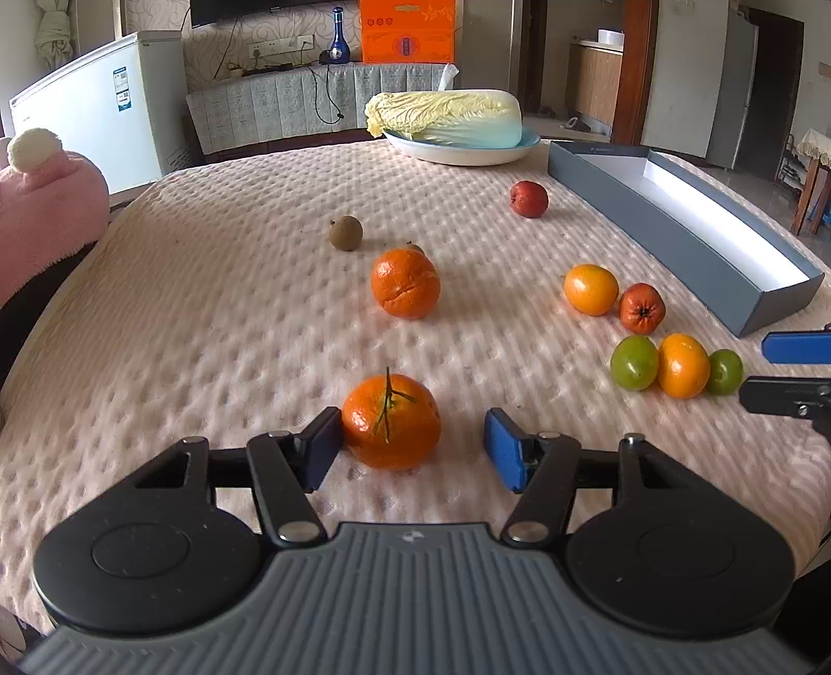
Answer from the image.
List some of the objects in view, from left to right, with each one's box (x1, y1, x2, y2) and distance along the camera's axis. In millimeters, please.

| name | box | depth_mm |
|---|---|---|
| brown round fruit | [328, 215, 363, 251] | 274 |
| blue glass bottle | [329, 6, 351, 64] | 1532 |
| orange box | [360, 0, 455, 63] | 1314 |
| white plate | [383, 127, 541, 166] | 402 |
| brown round fruit | [510, 181, 548, 218] | 313 |
| gray box | [548, 142, 824, 337] | 272 |
| green fruit | [610, 335, 659, 390] | 170 |
| brown round fruit | [620, 283, 666, 335] | 202 |
| small yellow-orange citrus | [658, 333, 711, 399] | 162 |
| green fruit | [706, 349, 744, 395] | 162 |

